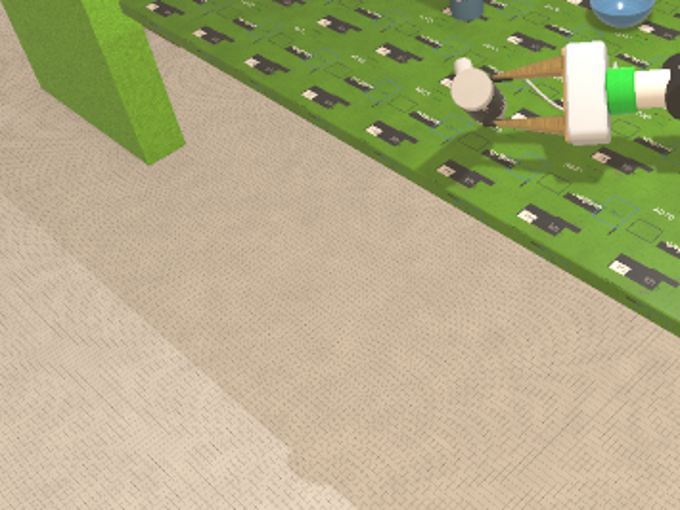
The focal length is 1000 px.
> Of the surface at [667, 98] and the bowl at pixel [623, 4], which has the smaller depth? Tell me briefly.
The surface at [667, 98] sits closer.
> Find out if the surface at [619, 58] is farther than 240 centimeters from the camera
No.
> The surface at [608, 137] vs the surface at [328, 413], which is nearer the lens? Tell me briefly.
Pretty sure it's the surface at [608, 137].
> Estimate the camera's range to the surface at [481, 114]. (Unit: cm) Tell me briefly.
The camera is 136 centimeters from the surface at [481, 114].
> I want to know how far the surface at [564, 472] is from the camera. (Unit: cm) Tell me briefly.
The depth is 177 centimeters.
